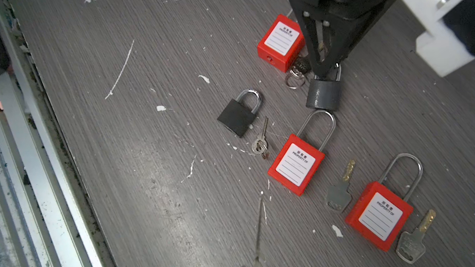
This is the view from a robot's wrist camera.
**To put the small key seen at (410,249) where the black padlock seen at (236,116) is, should it go right or left in the photo?**
Left.

**From the camera's view, to reach the black padlock seen at (236,116), which way must the red padlock seen at (380,212) travel horizontally?**
Left.

**In the robot's view, is the black padlock seen at (236,116) wider than 1 cm?**
Yep.

**Quick one: in the image, is the black padlock seen at (236,116) down or up from the red padlock seen at (380,212)?**
Up.

**The black padlock seen at (236,116) won't move. To reach it, does the small key go up or down in the image?**
Up.

